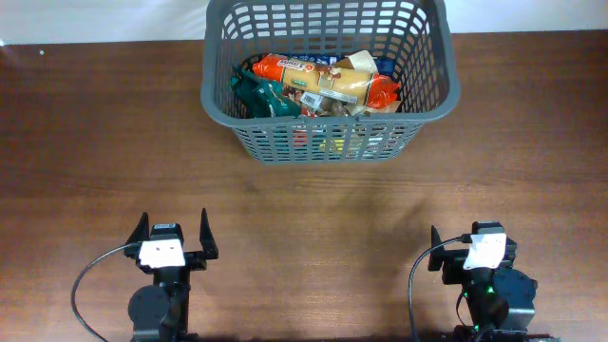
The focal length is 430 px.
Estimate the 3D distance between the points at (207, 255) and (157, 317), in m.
0.17
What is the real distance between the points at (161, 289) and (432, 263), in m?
0.44
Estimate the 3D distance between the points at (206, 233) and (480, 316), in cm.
44.7
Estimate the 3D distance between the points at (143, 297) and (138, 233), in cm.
15.3
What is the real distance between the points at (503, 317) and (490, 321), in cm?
5.7
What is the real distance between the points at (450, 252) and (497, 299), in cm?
13.0
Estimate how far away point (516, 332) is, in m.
0.61
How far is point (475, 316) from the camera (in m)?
0.66
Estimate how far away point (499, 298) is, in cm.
59.7
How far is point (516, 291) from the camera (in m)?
0.59
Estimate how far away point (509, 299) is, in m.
0.58
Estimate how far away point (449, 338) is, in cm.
71.6
